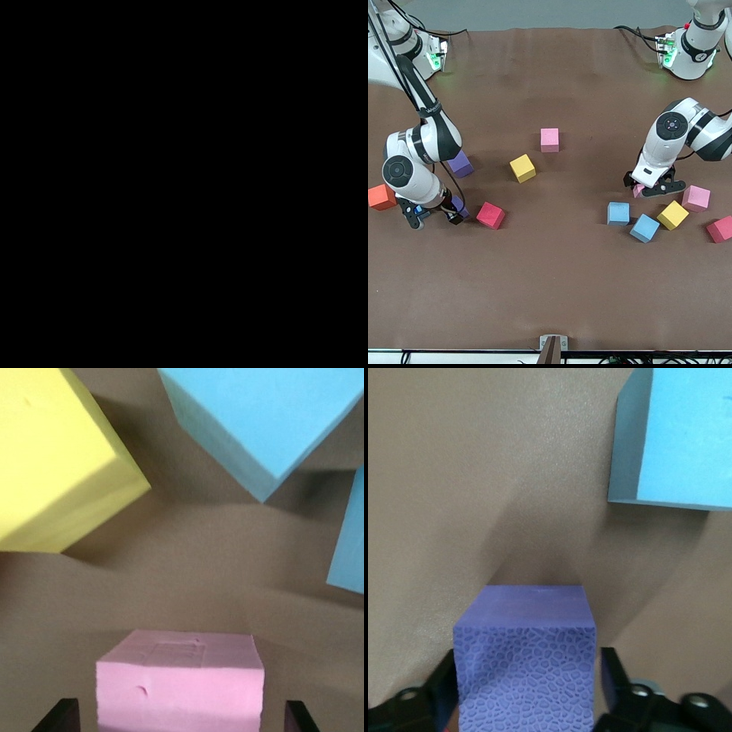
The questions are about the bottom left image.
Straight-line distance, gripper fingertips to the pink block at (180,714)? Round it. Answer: 4 cm.
